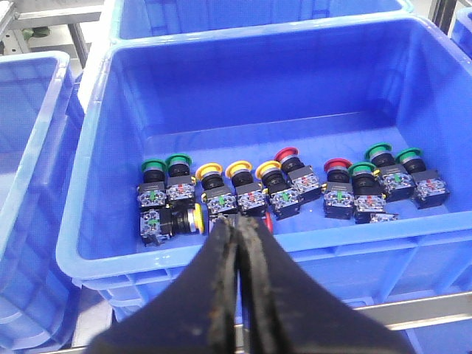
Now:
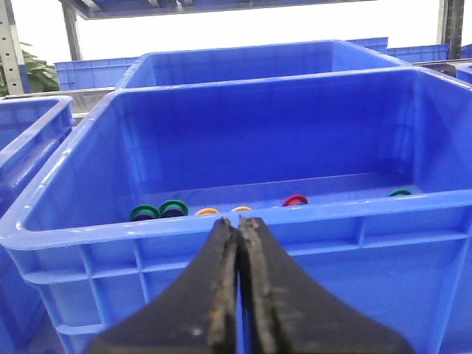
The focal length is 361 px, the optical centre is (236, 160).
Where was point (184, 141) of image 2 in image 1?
[182, 91]
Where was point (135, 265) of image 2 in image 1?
[165, 274]
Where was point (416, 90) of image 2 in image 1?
[412, 40]
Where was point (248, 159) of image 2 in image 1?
[245, 104]
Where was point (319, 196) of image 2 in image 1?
[309, 140]
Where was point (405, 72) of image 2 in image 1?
[405, 21]
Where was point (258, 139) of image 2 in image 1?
[254, 87]
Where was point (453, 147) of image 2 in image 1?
[434, 108]
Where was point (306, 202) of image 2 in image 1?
[297, 153]
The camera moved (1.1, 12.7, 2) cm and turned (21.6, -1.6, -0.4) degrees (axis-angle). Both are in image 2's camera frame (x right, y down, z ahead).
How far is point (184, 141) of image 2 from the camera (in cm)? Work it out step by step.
In image 1: (182, 91)
Lens distortion: small
Without the rotation = (182, 91) rotated by (-21.6, 1.6, 0.4) degrees = (192, 228)
Shift in y = 228 - 141 = 87 px
Pixels from centre = 228 - 160 = 68 px
Depth = (focal length * move down - pixels from centre * move ahead) / shift = (361 * 12.7 - 68 * 2) / 87 = (4584.7 - 136) / 87 = 4448.7 / 87 = 51.1 cm
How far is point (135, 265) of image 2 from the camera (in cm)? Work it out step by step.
In image 1: (165, 274)
Lens distortion: small
Without the rotation = (165, 274) rotated by (-21.6, 1.6, 0.4) degrees = (159, 452)
Shift in y = 452 - 265 = 187 px
Pixels from centre = 452 - 160 = 292 px
Depth = (focal length * move down - pixels from centre * move ahead) / shift = (361 * 12.7 - 292 * 2) / 187 = (4584.7 - 584) / 187 = 4000.7 / 187 = 21.4 cm
